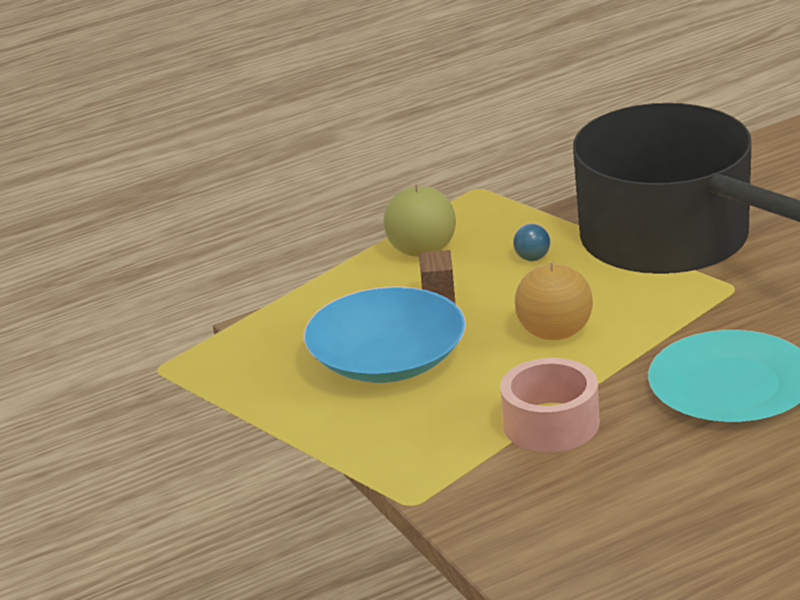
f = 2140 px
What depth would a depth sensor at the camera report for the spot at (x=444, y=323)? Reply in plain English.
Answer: From the look of it, the spot at (x=444, y=323) is 2.29 m from the camera.
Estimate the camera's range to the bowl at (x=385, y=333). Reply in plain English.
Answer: Along the camera's viewing axis, the bowl at (x=385, y=333) is 2.32 m out.
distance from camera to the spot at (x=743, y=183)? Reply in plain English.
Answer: Measured from the camera, the spot at (x=743, y=183) is 2.29 m away.
